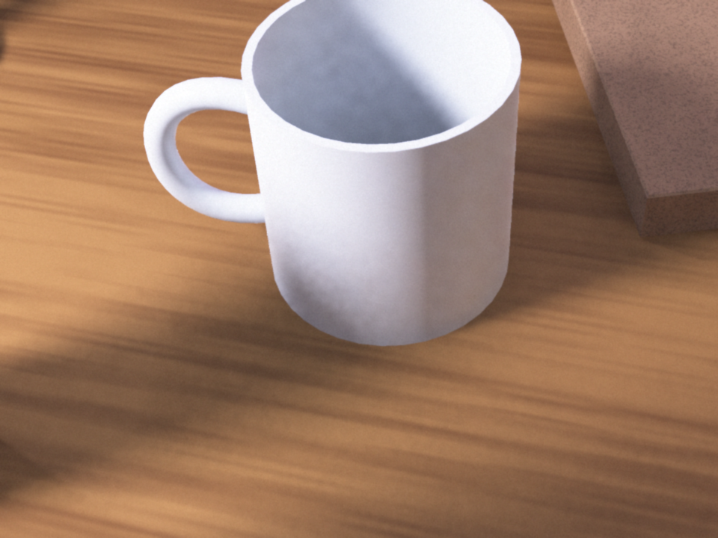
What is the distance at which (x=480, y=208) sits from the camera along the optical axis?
13.77 inches

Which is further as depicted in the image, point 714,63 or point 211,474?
point 714,63

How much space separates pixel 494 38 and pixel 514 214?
0.079m

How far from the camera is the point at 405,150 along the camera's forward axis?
0.318m

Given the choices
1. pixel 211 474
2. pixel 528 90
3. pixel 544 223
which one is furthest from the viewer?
pixel 528 90

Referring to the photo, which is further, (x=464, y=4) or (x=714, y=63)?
(x=714, y=63)

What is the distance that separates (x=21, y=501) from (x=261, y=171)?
0.399 feet

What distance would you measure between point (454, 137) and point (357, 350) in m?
0.090

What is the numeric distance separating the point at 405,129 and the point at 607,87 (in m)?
0.078

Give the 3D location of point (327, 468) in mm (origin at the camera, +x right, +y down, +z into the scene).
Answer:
(-9, 60, 351)

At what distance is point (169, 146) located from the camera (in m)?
0.375

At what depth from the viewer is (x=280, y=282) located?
15.46 inches

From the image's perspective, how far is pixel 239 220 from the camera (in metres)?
0.395

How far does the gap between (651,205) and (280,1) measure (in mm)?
201

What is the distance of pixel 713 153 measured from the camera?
0.404 metres

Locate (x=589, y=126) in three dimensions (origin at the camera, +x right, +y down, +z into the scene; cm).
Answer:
(8.8, -5.4, 44.7)

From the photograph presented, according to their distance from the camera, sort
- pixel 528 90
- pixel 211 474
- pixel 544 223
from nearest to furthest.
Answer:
pixel 211 474 < pixel 544 223 < pixel 528 90

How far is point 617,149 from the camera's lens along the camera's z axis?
422 mm

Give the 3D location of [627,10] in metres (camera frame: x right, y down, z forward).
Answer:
(0.105, -0.102, 0.460)

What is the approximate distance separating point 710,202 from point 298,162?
151 millimetres

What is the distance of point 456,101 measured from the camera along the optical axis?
1.296 ft

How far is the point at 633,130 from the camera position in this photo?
1.357ft

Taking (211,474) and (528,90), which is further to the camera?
(528,90)
